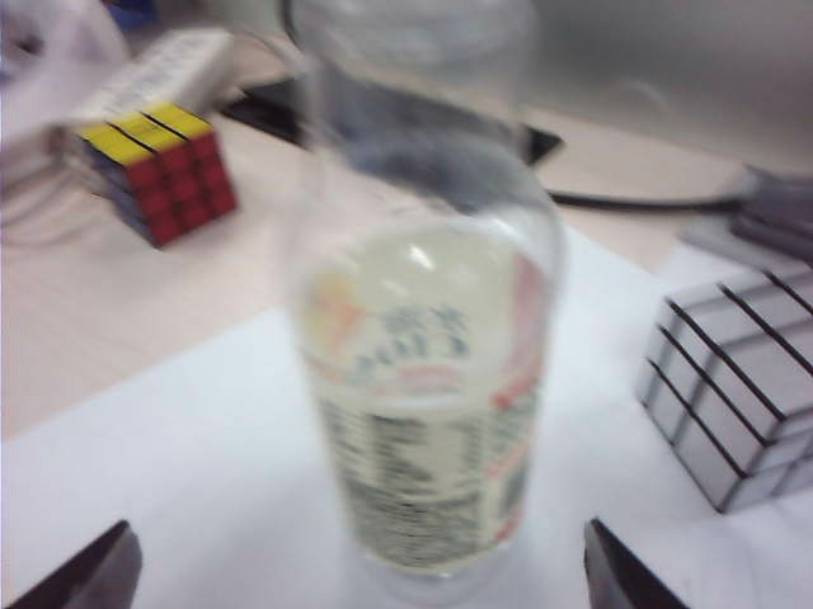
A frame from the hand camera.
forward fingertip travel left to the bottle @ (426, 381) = 3.1 centimeters
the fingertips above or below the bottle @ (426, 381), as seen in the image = Below
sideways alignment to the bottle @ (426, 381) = Right by 1.1 centimeters
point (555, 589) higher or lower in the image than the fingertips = Lower
